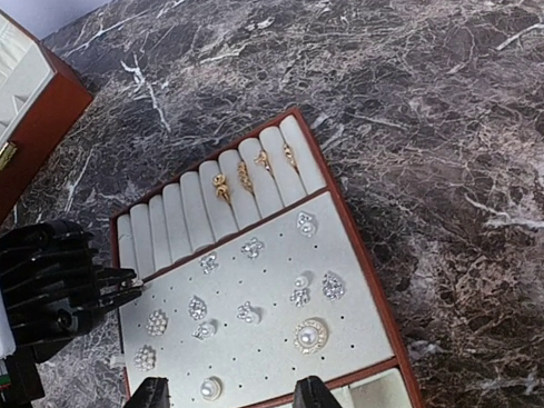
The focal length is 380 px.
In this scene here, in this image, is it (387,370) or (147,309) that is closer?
(387,370)

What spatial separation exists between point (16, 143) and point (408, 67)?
399mm

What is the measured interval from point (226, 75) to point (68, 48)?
1.277 ft

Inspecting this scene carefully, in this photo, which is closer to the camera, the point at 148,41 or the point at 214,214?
the point at 214,214

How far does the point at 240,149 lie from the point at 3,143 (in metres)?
0.30

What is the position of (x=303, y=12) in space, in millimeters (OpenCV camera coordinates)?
(29, -160, 293)

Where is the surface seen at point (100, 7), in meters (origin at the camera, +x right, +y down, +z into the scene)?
(-0.278, -0.331, 0.532)

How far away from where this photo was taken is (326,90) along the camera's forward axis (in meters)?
0.25

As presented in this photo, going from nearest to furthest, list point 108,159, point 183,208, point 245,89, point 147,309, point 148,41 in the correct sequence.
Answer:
point 147,309
point 183,208
point 245,89
point 108,159
point 148,41

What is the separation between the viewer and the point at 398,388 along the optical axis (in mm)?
144

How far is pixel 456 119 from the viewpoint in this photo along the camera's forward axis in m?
0.20

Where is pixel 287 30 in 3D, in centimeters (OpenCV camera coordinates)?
(1.5, -14.2, 29.2)

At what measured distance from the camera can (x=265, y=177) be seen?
218 mm

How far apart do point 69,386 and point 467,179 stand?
30.9 centimetres

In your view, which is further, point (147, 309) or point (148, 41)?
point (148, 41)

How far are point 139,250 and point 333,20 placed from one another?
224 millimetres

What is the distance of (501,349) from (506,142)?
0.352ft

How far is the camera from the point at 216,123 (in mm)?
284

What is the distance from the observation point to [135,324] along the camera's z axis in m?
0.21

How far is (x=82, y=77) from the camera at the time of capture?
43.7 cm

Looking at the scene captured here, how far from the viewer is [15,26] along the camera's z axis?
430 millimetres

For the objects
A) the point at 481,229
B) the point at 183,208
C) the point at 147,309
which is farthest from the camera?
the point at 183,208

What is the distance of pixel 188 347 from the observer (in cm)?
19.1
